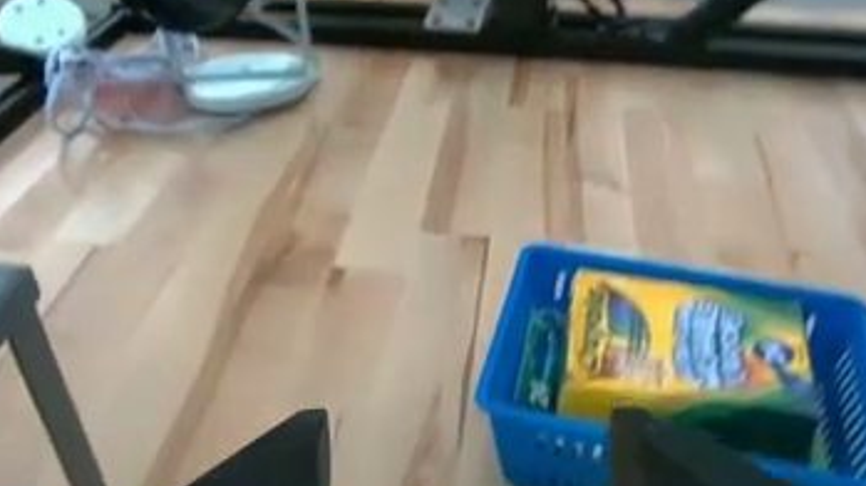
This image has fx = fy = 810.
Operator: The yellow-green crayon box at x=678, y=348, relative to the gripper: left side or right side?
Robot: It's right for the yellow-green crayon box at x=678, y=348.
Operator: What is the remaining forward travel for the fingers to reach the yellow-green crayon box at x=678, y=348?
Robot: About 0.21 m along the axis.
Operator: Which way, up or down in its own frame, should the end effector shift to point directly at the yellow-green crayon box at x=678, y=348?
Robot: The gripper should go down.
